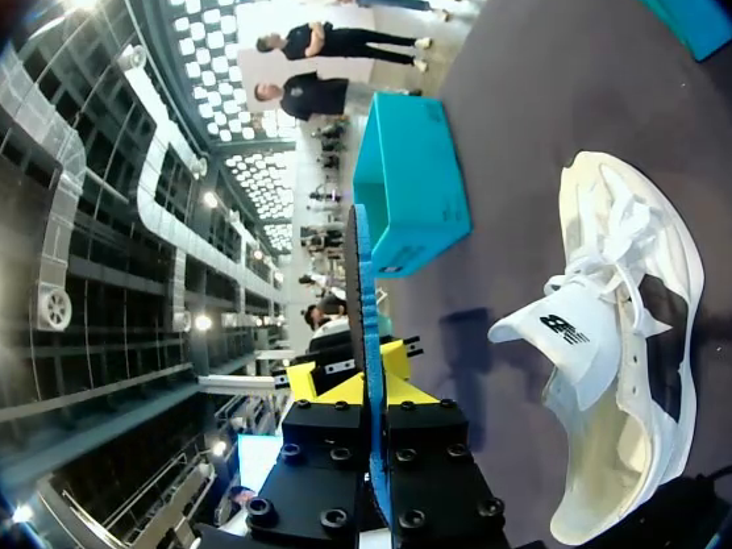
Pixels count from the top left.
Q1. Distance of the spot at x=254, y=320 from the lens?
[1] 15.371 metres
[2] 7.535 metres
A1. 2

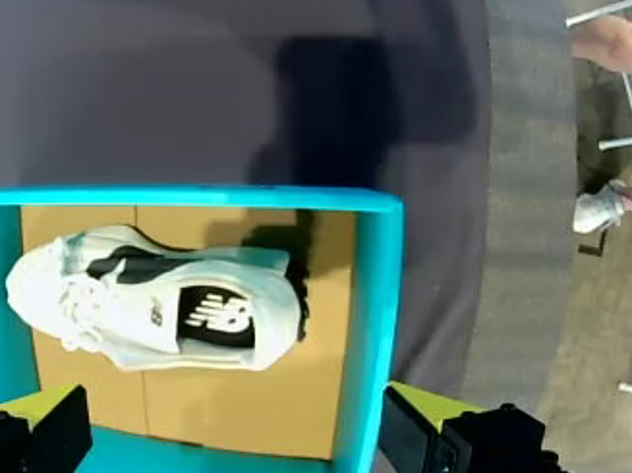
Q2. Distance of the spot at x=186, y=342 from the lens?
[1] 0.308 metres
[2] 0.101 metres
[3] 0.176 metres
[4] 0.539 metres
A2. 1

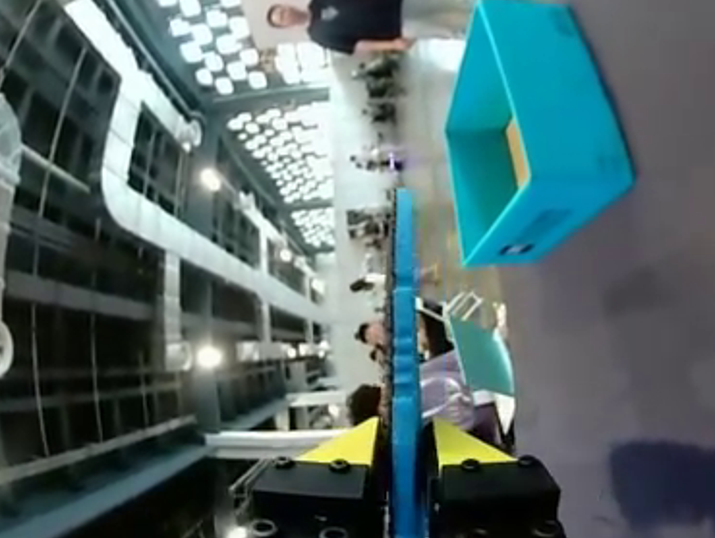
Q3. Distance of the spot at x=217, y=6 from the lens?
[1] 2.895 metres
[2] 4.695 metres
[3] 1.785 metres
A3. 2

